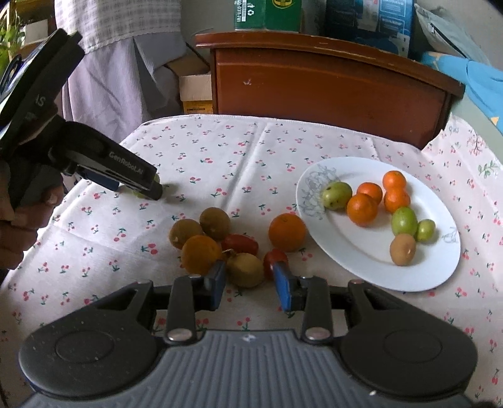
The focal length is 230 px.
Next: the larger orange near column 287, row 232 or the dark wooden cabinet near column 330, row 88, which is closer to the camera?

The larger orange

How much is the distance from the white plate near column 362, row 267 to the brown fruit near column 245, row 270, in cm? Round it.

9 centimetres

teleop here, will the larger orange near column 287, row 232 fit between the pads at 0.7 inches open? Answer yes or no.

No

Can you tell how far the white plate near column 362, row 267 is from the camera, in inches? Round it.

7 inches

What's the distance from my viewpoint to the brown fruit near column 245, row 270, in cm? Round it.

16 centimetres

